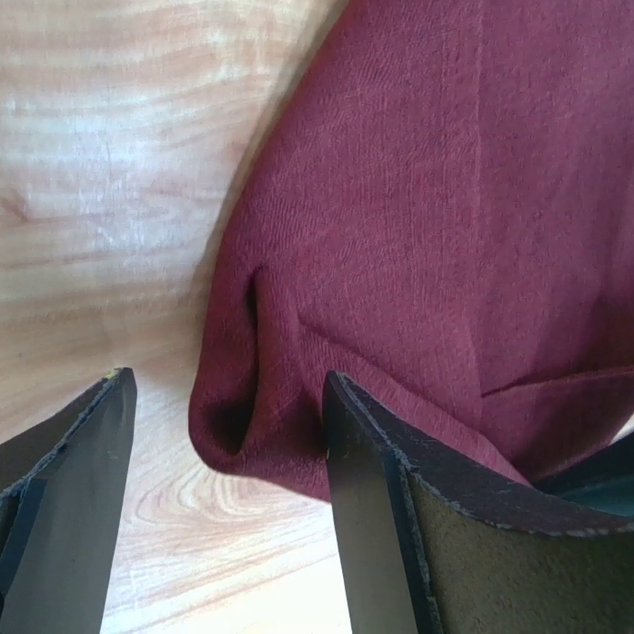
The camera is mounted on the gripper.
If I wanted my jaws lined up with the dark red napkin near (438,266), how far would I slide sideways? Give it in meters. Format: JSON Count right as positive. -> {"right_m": 0.071}
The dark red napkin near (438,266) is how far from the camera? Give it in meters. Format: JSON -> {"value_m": 0.202}
